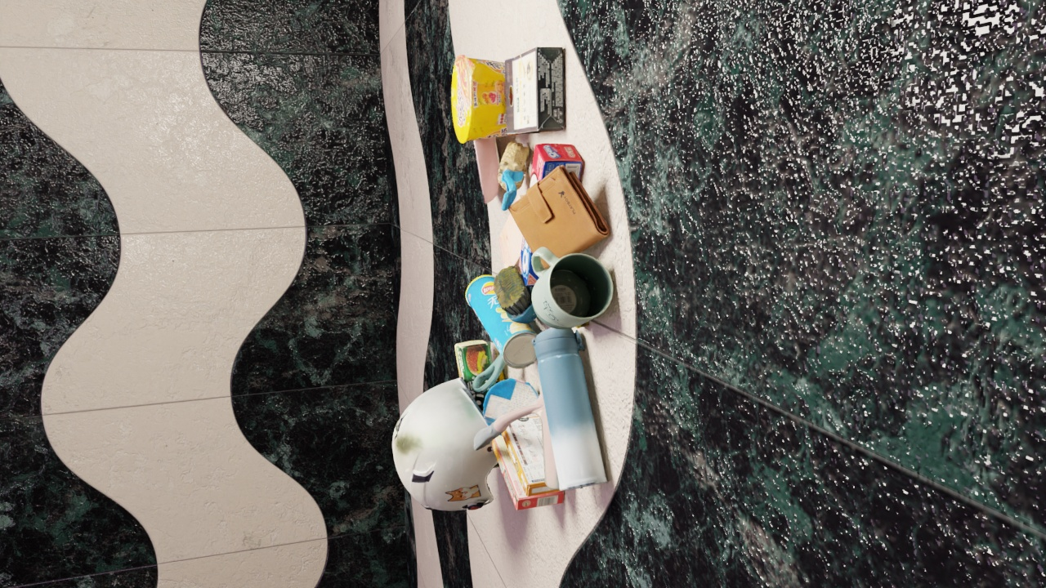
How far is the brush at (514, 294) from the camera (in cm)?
121.8
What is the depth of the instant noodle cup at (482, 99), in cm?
119.9
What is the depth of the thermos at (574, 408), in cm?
101.7
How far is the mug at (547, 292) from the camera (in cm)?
96.0
